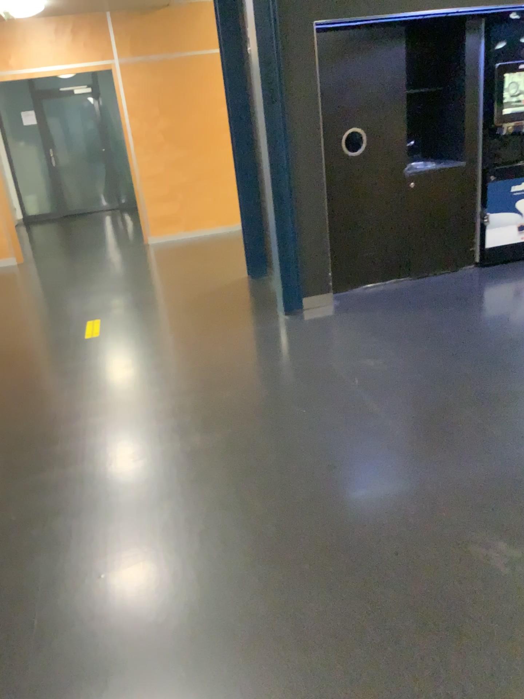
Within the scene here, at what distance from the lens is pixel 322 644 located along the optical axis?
1647mm

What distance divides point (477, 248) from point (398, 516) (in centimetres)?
318

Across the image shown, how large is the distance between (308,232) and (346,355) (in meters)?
1.11

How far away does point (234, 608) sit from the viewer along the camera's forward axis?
1.80 metres

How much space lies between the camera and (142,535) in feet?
7.13

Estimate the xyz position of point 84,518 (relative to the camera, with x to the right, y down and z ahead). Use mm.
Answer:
(-694, 696, 2303)

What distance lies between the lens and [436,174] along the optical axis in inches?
177

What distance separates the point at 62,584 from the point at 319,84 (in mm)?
3378

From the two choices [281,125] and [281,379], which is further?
[281,125]

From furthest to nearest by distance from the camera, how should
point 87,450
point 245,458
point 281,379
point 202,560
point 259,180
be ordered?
1. point 259,180
2. point 281,379
3. point 87,450
4. point 245,458
5. point 202,560

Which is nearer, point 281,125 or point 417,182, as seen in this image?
point 281,125

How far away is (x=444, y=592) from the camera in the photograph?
5.80 feet

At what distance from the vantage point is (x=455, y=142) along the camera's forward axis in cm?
453

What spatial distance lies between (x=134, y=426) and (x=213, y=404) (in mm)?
423

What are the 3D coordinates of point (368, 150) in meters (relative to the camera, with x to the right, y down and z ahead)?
(0.79, -1.41, 4.29)

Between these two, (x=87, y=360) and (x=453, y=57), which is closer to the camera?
(x=87, y=360)

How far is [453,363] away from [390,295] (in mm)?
1314

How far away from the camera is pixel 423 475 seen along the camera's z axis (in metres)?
2.31

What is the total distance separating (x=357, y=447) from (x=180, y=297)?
272 centimetres

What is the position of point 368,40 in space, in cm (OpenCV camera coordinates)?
(74, -206, 401)

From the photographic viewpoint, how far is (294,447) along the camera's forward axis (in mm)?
2617

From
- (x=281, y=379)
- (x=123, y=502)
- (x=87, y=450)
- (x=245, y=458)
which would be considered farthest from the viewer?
(x=281, y=379)

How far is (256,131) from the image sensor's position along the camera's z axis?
12.8 ft
